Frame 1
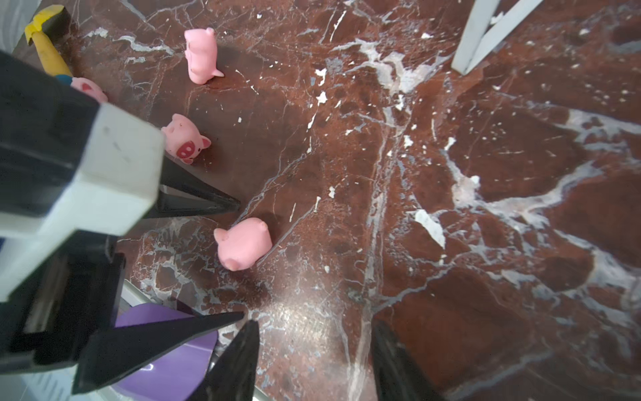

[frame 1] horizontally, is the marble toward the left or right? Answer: right
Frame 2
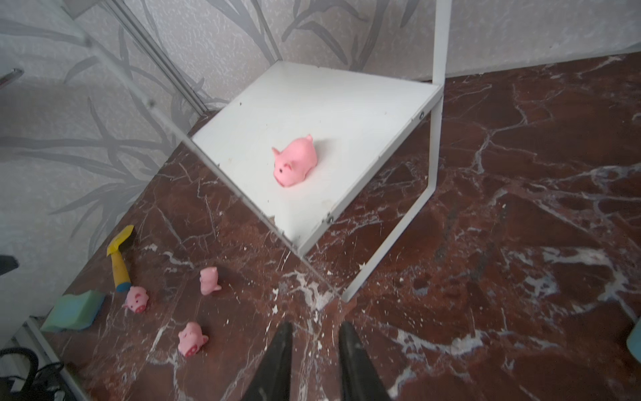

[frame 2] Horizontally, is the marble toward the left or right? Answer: right
